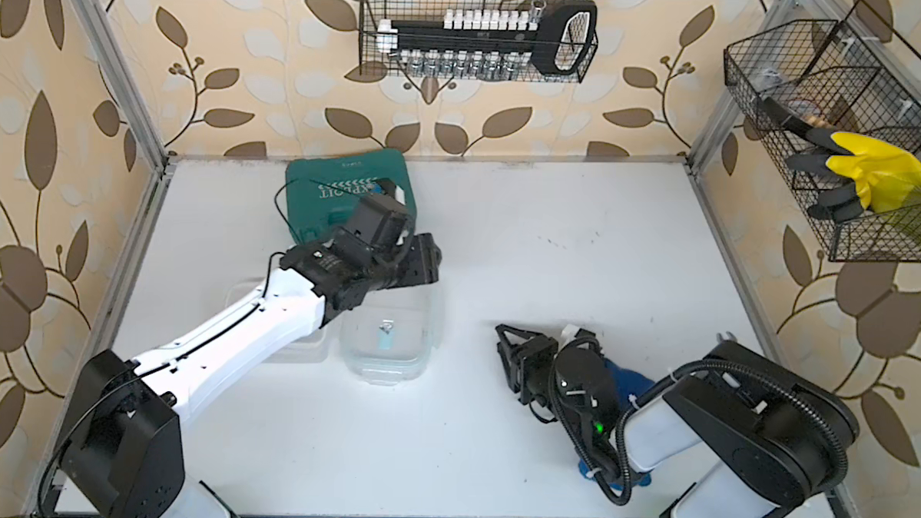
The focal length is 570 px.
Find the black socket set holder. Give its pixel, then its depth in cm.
(468, 45), 86.6 cm
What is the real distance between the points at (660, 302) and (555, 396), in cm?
38.1
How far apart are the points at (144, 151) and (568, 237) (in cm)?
90.5
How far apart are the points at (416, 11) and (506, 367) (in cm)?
61.0
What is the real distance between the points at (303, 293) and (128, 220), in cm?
78.4
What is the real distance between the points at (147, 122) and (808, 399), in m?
1.169
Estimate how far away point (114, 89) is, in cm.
109.7
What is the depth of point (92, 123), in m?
1.036
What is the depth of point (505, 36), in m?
0.857
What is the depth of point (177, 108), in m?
1.166
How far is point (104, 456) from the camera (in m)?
0.453
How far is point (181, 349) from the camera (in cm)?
47.7
